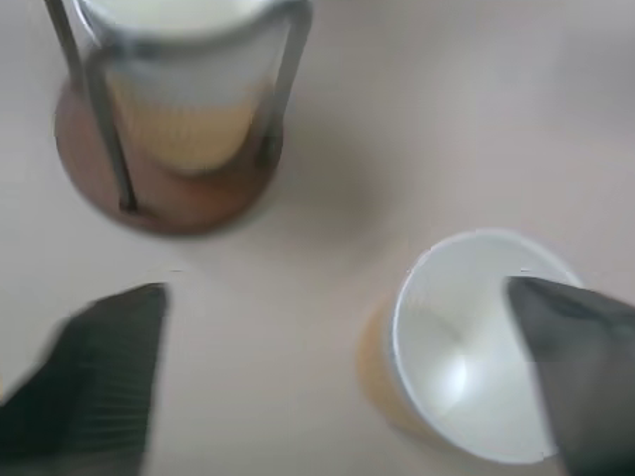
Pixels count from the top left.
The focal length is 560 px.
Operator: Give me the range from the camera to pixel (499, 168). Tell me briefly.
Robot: From where the picture was taken, pixel (499, 168) is about 11.8 in away.
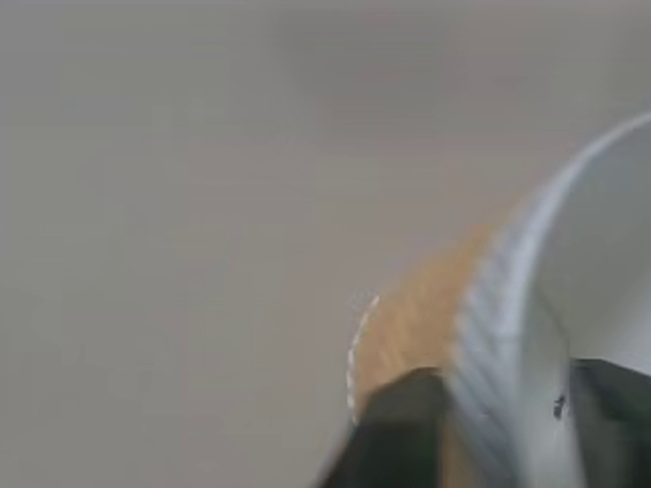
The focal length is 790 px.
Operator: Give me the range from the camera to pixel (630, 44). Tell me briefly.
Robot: From where the picture was taken, pixel (630, 44) is about 8.4 in away.
